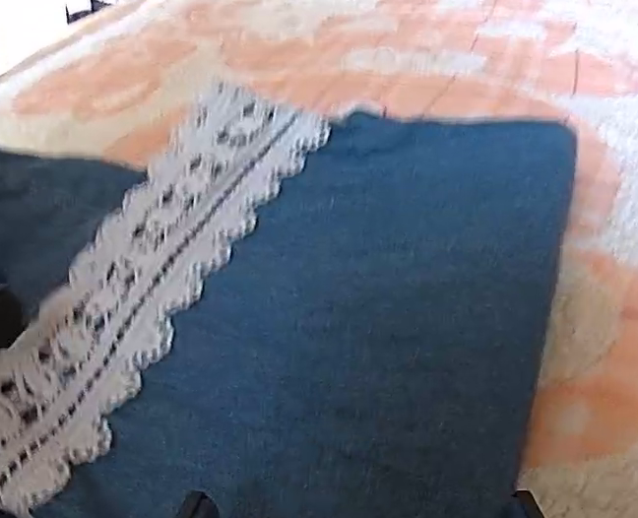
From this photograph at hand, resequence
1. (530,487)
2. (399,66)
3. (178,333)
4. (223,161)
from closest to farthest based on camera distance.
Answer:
(530,487), (178,333), (223,161), (399,66)

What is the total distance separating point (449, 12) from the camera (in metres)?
0.517

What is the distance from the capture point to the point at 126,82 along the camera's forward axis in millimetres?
504

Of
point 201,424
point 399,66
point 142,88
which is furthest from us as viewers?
point 142,88

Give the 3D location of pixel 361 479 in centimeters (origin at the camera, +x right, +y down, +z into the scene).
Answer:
(1.0, 5.2, 13.7)

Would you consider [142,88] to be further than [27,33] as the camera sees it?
No

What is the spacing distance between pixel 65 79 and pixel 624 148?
0.531m

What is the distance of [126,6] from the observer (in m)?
0.934

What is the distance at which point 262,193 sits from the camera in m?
0.236

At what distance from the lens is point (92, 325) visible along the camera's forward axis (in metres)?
0.197

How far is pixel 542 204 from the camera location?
213mm

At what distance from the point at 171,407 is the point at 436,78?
0.288 metres

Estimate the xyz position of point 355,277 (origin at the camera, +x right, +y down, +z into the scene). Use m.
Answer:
(0.012, 0.006, 0.194)

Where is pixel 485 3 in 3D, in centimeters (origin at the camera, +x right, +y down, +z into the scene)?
(15.5, -25.2, 53.5)

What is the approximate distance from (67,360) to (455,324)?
12.4 centimetres

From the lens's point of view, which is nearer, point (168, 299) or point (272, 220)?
point (168, 299)

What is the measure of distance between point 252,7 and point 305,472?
63.3cm

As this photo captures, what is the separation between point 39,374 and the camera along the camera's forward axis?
182 mm

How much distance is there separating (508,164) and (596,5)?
1.287ft

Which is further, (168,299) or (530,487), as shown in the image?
(168,299)

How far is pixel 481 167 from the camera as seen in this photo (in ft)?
0.769

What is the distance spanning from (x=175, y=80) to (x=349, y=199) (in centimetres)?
30.2

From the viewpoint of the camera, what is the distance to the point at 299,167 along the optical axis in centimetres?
24.8
